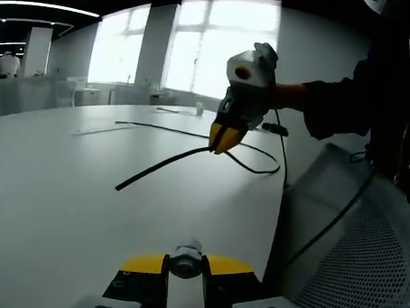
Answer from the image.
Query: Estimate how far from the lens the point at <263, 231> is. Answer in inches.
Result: approx. 10.8 in
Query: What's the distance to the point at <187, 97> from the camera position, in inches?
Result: approx. 114.1 in
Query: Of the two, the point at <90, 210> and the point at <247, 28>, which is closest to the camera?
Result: the point at <90, 210>
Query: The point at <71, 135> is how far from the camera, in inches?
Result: approx. 19.2 in
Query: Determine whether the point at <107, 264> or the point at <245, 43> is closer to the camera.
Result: the point at <107, 264>
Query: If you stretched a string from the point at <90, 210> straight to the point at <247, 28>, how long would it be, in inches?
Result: approx. 113.9 in
